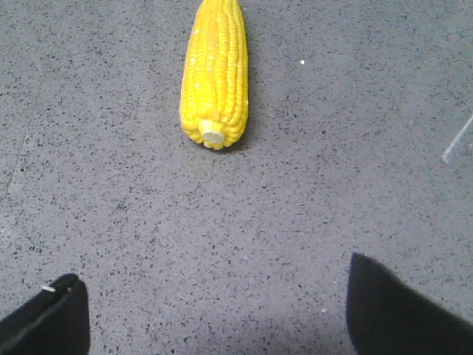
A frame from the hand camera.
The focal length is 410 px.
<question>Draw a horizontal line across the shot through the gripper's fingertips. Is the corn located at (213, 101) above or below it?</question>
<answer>Above</answer>
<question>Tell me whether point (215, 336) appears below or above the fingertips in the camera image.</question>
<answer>Below</answer>
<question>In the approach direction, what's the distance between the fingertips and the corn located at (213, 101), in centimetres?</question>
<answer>Approximately 19.0 centimetres</answer>
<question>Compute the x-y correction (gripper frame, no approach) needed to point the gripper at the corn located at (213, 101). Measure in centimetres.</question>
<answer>0.4 centimetres to the left, then 2.8 centimetres up</answer>
